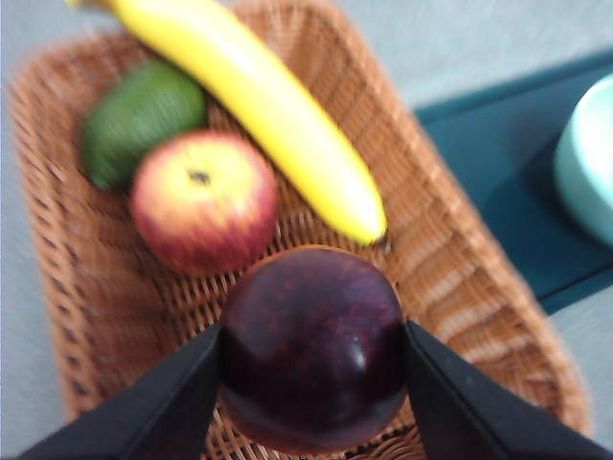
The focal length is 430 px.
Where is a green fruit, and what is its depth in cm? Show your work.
Location: (158, 103)
Endpoints: (85, 165), (190, 79)
Apparent span = sqrt((190 - 85)**2 + (165 - 79)**2) = 136 px
Real span ~ 7.3 cm
Depth = focal length * real span / apparent span = 430 * 7.3 / 136 = 23.1 cm
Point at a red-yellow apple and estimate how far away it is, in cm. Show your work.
Location: (205, 201)
Endpoints: (130, 202), (277, 202)
Apparent span = 277 - 130 = 147 px
Real span ~ 6.7 cm
Depth = focal length * real span / apparent span = 430 * 6.7 / 147 = 19.6 cm
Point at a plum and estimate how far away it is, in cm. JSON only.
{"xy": [313, 374], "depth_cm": 10.2}
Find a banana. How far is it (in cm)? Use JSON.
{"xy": [198, 35], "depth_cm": 22.0}
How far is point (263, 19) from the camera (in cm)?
26.8
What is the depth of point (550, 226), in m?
0.284
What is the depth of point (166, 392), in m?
0.086
